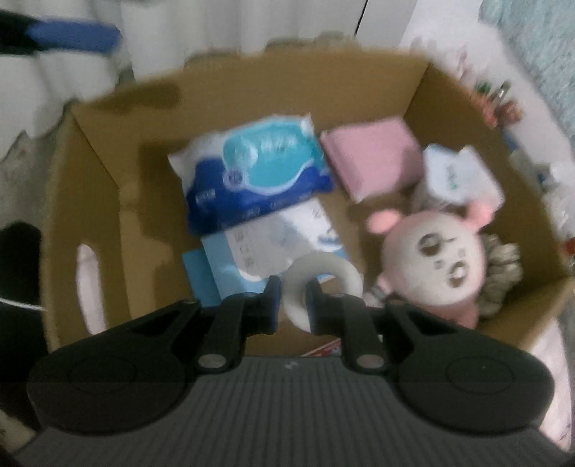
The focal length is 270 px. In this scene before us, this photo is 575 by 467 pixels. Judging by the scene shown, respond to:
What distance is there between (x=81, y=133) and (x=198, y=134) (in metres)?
0.12

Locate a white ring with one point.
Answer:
(323, 283)

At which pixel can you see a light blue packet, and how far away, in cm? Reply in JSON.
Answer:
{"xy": [251, 262], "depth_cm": 22.7}

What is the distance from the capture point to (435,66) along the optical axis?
24.9 cm

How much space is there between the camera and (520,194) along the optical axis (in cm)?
19.4

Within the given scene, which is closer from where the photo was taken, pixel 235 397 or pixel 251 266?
pixel 235 397

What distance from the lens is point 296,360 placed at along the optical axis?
0.197 ft

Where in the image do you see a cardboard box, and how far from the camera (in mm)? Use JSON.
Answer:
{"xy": [107, 200], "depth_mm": 231}

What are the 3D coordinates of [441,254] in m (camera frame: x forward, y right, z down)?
(0.194, 0.122, 0.021)

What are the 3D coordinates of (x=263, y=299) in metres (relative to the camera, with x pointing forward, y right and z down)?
(0.094, -0.011, 0.026)

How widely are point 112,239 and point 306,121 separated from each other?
0.782 feet

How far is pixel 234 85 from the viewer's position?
216 mm

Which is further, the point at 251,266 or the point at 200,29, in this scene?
the point at 200,29

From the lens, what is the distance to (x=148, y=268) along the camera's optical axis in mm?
238

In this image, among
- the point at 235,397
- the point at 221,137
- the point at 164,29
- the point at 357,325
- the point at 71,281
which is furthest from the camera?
the point at 164,29

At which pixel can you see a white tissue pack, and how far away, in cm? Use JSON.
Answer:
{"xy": [459, 176], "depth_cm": 23.7}

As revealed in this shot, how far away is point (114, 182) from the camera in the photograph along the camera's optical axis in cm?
25.4

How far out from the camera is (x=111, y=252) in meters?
0.22

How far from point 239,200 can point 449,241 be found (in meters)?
0.18

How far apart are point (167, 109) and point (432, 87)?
0.987ft

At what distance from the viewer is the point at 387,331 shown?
0.08 m

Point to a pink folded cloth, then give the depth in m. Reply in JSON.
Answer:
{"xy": [370, 158], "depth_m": 0.277}

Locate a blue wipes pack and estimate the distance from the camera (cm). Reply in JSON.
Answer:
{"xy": [259, 172], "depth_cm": 23.3}
